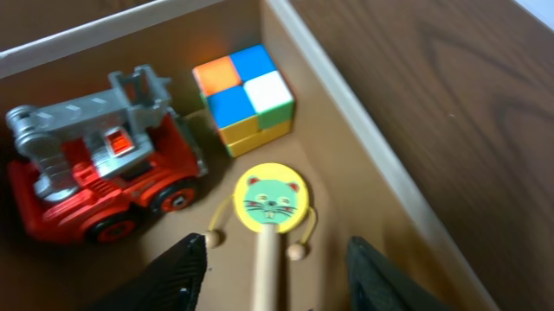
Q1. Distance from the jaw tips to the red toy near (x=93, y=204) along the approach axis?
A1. Only counting the approach direction, the red toy near (x=93, y=204) is forward of the fingertip plane by 1.7 inches.

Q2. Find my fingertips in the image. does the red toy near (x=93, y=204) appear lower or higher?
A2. The red toy near (x=93, y=204) is higher in the image.

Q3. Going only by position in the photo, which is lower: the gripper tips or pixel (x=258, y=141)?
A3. In the photo, the gripper tips appear lower than pixel (x=258, y=141).

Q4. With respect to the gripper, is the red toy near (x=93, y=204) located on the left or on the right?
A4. Aligning the TCP with the red toy near (x=93, y=204) requires a shift to the left.

